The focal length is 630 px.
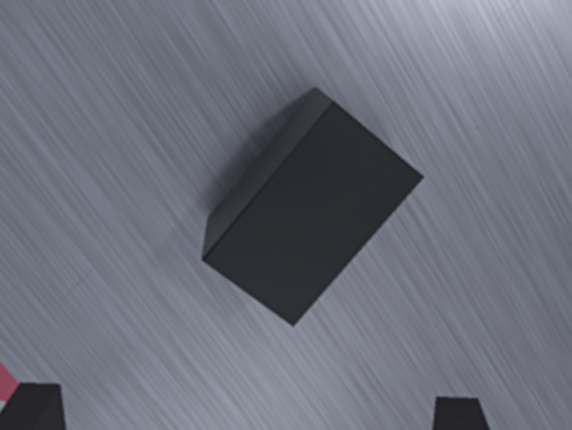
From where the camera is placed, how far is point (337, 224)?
0.221m

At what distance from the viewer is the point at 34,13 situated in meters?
0.240

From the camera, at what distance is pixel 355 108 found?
261 millimetres

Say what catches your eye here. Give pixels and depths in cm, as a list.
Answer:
- block (305,207): 21.8 cm

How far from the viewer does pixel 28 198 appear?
261 millimetres

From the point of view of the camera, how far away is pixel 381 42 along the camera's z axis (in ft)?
0.833

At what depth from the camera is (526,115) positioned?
267 mm

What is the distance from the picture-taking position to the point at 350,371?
297 millimetres

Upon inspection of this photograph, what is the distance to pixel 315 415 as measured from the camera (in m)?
0.302
